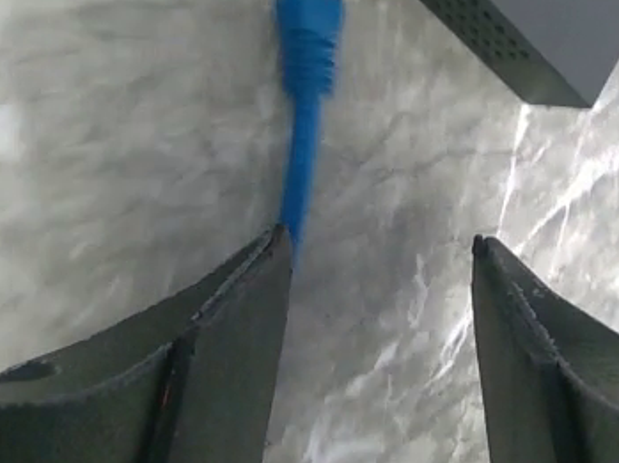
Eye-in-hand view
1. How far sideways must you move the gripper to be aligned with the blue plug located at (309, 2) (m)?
left by 0.016 meters
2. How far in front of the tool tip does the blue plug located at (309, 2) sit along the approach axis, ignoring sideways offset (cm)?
4.2 centimeters
